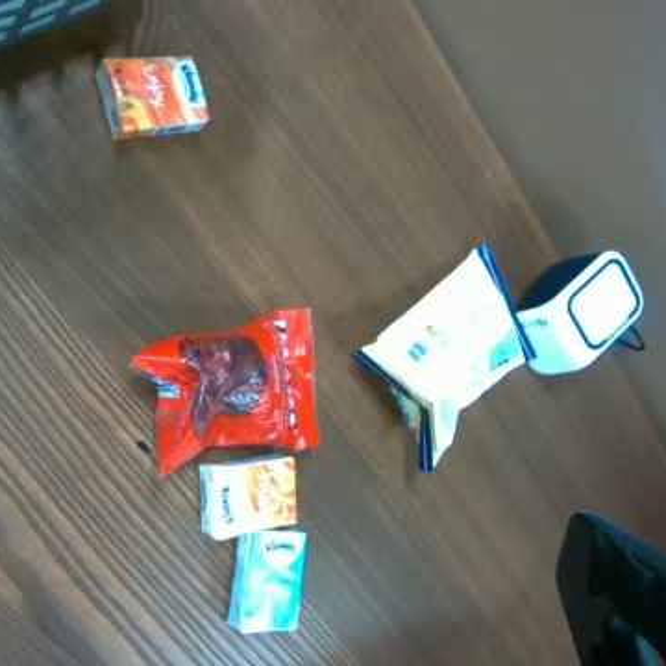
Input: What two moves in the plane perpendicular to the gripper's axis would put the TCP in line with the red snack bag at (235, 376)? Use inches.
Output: Left 0.7 inches and down 5.6 inches
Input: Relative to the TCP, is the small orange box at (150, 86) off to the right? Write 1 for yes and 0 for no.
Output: 0
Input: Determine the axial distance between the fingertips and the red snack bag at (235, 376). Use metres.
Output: 0.299 metres
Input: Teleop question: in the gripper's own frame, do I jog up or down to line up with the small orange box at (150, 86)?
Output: Up
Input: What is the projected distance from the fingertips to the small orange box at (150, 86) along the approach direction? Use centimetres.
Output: 40.0 centimetres
